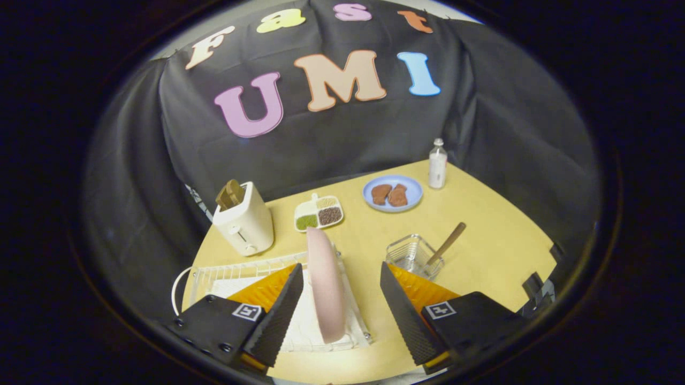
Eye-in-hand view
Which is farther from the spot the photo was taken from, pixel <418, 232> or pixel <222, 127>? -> pixel <222, 127>
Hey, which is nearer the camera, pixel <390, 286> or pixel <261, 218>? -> pixel <390, 286>
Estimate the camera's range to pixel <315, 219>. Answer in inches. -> 21.3
